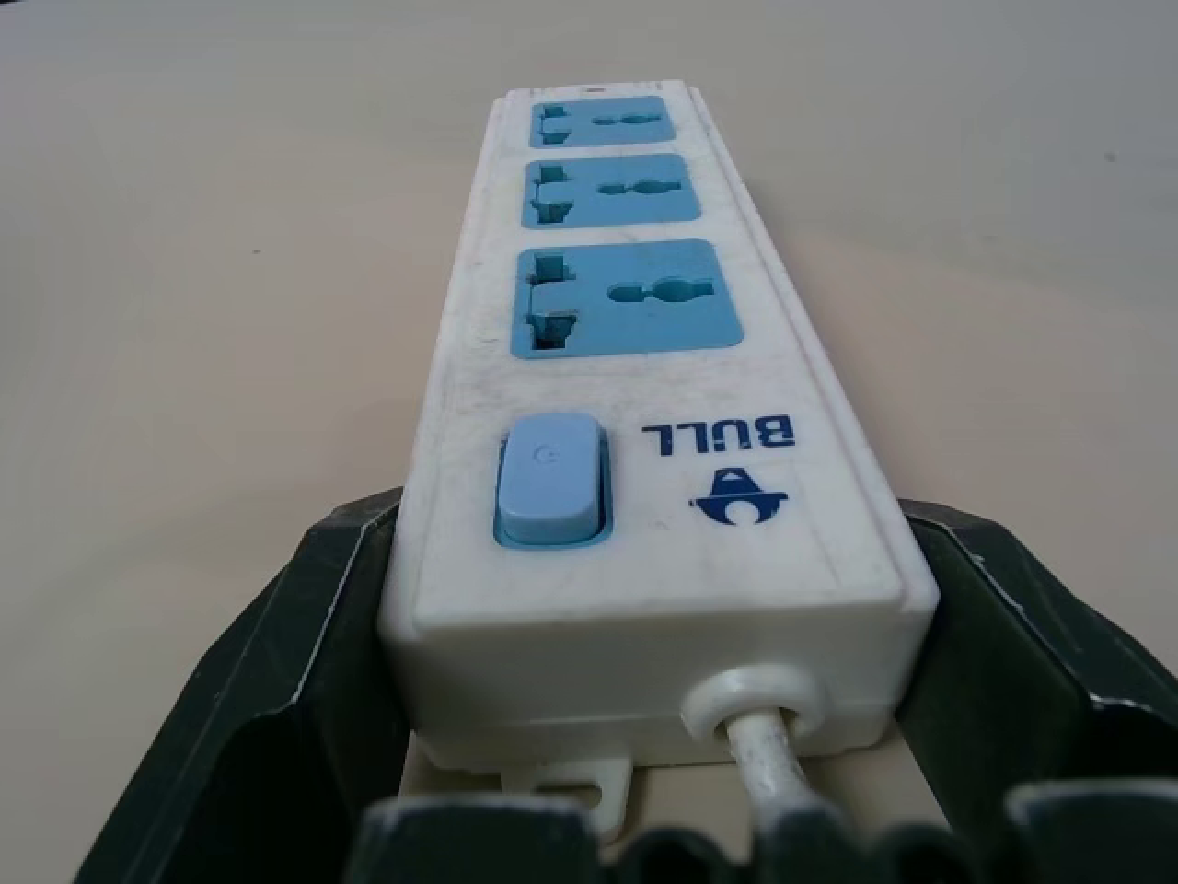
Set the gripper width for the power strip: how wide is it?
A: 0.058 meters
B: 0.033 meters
A
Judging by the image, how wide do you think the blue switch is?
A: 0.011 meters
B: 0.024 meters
A
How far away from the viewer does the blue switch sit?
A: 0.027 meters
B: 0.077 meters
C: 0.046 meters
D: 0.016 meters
B
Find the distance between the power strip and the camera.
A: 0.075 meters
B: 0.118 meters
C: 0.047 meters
A
